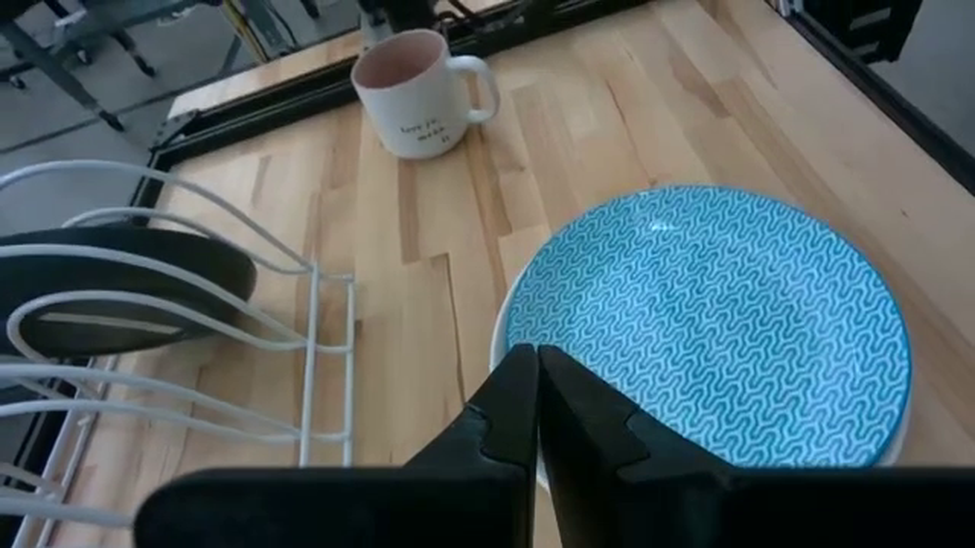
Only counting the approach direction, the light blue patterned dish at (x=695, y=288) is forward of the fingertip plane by 199 mm.
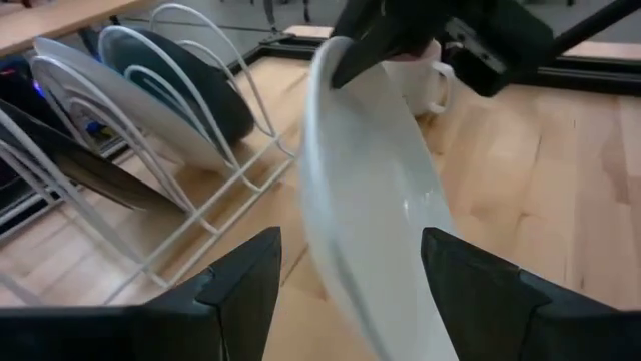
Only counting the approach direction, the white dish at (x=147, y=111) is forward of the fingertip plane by 197 mm.
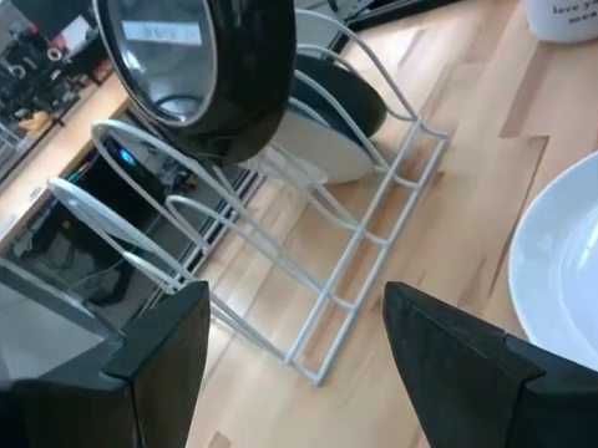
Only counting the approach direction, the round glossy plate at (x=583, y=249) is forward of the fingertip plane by 162 mm.
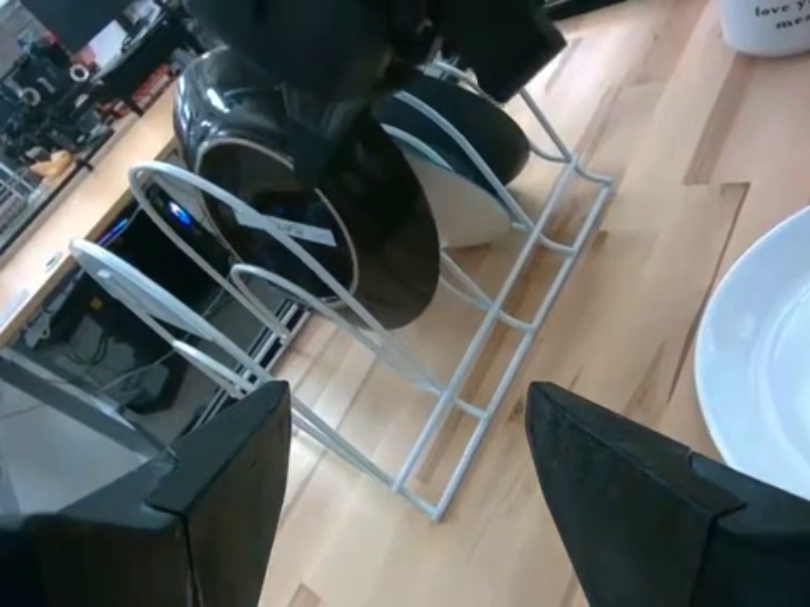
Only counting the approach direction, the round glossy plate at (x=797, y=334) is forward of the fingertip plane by 163 mm.
